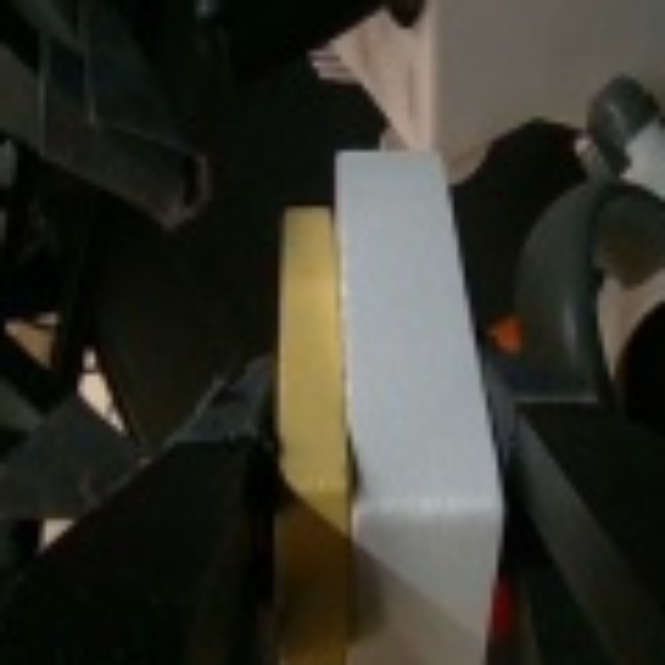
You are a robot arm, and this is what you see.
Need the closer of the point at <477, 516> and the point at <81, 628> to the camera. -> the point at <81, 628>
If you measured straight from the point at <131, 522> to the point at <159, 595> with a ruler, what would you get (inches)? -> 0.5 inches
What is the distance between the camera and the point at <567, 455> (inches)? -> 4.0 inches
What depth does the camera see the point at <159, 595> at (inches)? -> 3.2 inches
